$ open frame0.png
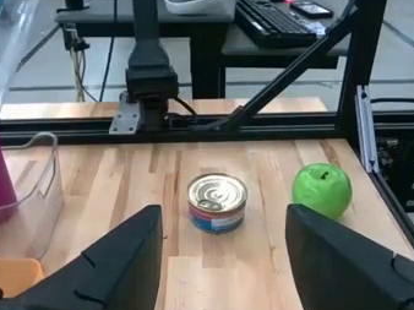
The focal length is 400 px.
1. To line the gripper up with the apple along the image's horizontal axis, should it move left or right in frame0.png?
right
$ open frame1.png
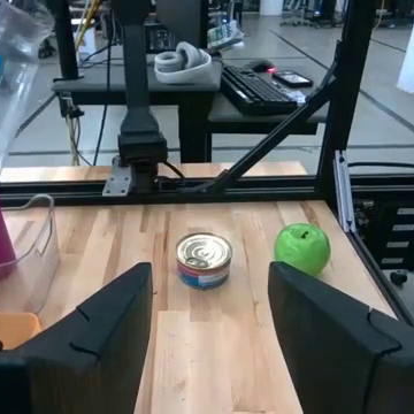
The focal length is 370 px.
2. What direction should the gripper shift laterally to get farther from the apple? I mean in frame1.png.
left
